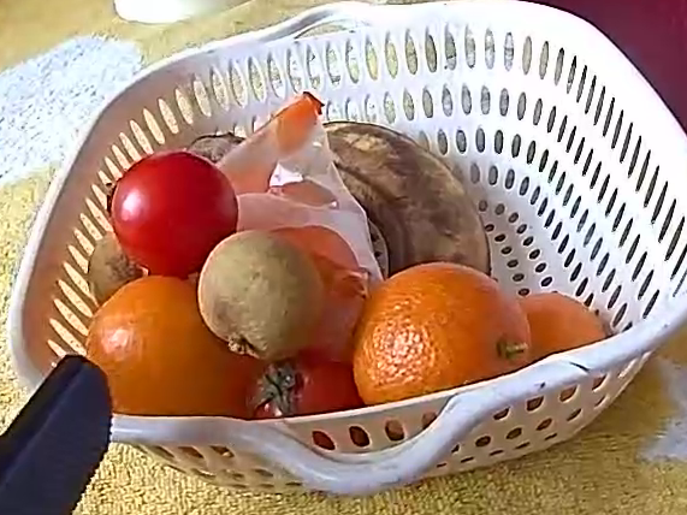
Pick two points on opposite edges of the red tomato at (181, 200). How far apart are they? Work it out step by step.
Real span ≈ 2.9 cm
Opposite edges: (130, 258), (213, 164)
Span in pixels = √((213 - 130)² + (258 - 164)²) = 125 px
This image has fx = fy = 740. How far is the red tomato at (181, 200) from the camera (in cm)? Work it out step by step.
Distance from the camera = focal length · real span / span in pixels = 740 · 2.9 / 125 = 17.2 cm
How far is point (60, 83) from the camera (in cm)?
40.1
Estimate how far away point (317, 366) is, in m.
0.151
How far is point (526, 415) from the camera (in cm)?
14.3
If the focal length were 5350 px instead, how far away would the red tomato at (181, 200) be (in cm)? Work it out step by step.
Distance from the camera = focal length · real span / span in pixels = 5350 · 2.9 / 125 = 124.1 cm
